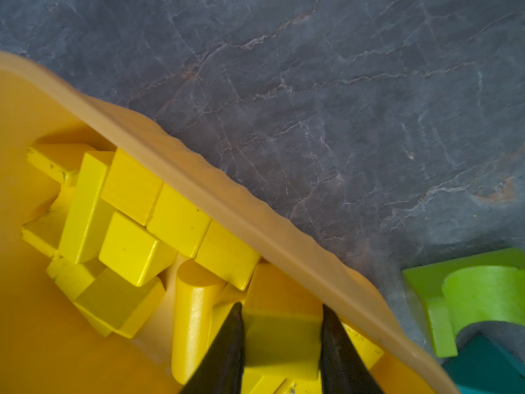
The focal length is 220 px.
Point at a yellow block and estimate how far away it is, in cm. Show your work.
Position in the image: (131, 190)
Endpoints: (109, 172), (155, 203)
Span in pixels = sqrt((155 - 109)^2 + (203 - 172)^2) = 55 px
Real span: about 2.8 cm
Distance from the camera = focal length * real span / span in pixels = 220 * 2.8 / 55 = 11.2 cm
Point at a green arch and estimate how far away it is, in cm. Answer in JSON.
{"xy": [503, 286], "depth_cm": 10.7}
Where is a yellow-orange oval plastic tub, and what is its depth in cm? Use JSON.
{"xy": [32, 348], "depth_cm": 12.7}
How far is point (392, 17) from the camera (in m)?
0.110
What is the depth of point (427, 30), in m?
0.108
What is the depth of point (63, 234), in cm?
12.4
